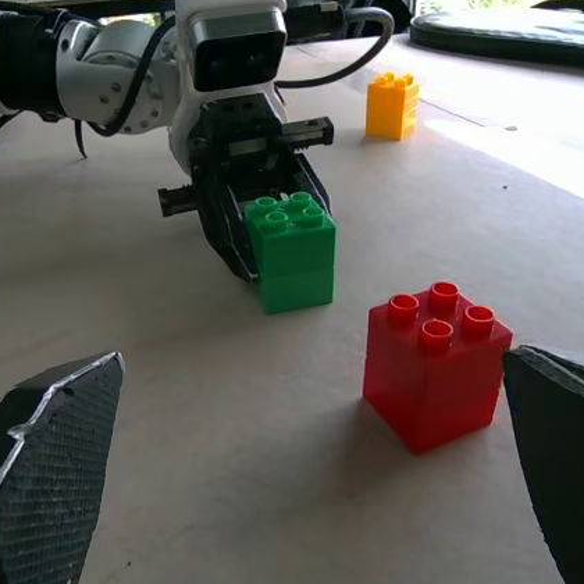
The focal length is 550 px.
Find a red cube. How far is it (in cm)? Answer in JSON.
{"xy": [435, 365], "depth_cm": 15.4}
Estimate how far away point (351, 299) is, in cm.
24.3
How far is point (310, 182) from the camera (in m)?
0.28
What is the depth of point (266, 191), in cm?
29.1
